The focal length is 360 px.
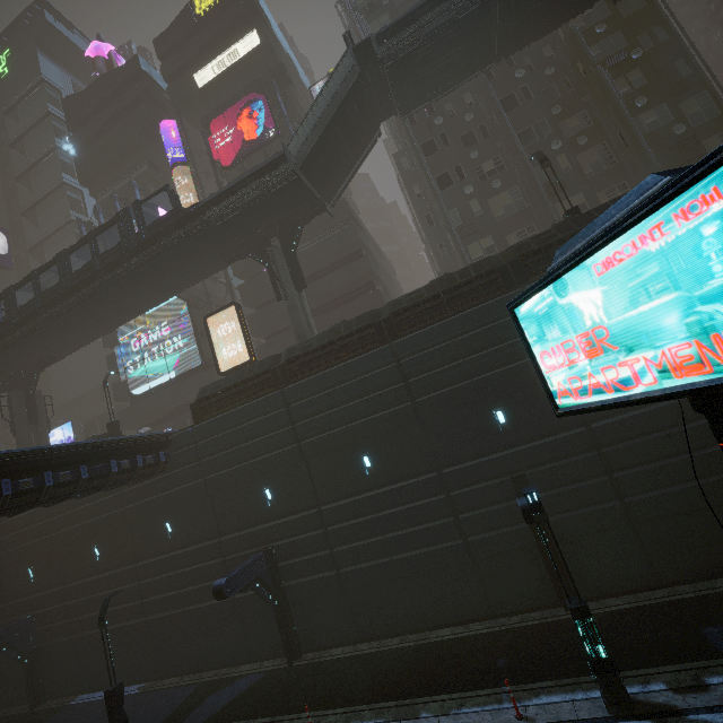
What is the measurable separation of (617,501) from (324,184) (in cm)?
2206

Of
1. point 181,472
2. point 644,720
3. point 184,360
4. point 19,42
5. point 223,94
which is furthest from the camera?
point 19,42

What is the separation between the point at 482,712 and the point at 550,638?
11.7 feet

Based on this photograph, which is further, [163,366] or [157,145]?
[157,145]

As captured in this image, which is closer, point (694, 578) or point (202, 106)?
point (694, 578)

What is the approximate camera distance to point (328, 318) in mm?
29484

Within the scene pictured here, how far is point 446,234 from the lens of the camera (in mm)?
30109

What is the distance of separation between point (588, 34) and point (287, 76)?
2398cm

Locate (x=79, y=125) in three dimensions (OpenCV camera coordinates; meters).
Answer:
(-32.89, -27.49, 42.19)

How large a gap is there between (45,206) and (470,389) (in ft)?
211

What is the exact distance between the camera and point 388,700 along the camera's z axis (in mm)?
11992

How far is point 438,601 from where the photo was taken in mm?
15141

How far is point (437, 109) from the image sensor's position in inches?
1065

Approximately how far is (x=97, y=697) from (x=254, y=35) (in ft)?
167

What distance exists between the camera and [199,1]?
37.1 metres

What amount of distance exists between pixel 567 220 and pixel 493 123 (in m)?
16.6

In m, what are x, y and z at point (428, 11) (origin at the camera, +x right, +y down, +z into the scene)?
(3.36, -17.45, 18.05)

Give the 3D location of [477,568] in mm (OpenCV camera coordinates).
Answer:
(4795, 8584, 14969)

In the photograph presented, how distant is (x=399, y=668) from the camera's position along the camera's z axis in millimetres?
13406

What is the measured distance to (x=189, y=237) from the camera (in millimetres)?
22312

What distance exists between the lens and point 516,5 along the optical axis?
60.6 feet

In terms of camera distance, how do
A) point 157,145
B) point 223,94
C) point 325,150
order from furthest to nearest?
1. point 157,145
2. point 223,94
3. point 325,150
